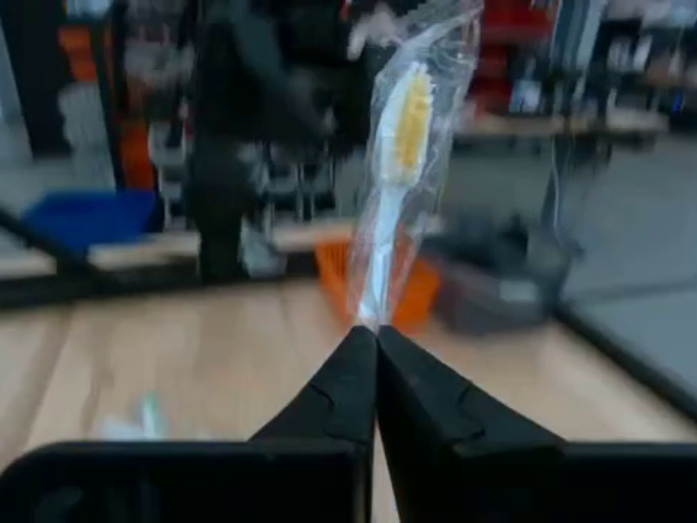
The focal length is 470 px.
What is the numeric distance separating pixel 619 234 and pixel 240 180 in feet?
10.739

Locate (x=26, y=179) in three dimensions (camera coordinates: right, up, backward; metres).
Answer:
(-2.466, 0.629, -3.435)

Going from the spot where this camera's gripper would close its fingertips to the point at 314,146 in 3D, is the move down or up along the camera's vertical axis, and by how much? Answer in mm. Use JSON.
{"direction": "up", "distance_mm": 66}

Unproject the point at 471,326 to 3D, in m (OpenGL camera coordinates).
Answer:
(0.131, -0.070, -0.510)

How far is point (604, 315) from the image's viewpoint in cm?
223.9

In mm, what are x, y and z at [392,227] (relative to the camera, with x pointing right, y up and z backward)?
(11, 9, -119)

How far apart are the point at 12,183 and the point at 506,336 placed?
3.922 metres

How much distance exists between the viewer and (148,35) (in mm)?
209

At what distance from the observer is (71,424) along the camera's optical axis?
0.374m

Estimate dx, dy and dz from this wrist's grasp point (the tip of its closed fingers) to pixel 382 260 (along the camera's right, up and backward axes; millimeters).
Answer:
(4, 19, -9)

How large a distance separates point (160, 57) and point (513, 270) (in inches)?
19.65

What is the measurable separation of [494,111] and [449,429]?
2742 millimetres

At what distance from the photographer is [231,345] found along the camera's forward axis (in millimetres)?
488

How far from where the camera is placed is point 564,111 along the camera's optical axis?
8.483 ft

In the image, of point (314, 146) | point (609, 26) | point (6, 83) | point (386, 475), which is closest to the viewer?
point (314, 146)

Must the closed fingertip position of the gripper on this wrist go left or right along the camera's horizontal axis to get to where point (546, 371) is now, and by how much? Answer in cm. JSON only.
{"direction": "right", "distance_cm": 19.2}

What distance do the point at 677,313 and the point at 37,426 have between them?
2650 millimetres

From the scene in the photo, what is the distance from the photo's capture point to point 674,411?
426 mm

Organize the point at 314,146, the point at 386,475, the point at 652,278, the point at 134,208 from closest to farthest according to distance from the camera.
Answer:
the point at 314,146 < the point at 386,475 < the point at 134,208 < the point at 652,278

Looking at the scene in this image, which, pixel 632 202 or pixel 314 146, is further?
pixel 632 202

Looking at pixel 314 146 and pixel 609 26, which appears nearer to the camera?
pixel 314 146

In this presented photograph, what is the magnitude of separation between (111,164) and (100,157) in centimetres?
6.4

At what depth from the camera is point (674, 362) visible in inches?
76.07

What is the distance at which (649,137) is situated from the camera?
2.788 meters

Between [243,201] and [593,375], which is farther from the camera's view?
[243,201]

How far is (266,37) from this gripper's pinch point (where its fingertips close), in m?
0.160

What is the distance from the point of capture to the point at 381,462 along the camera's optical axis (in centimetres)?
35.9
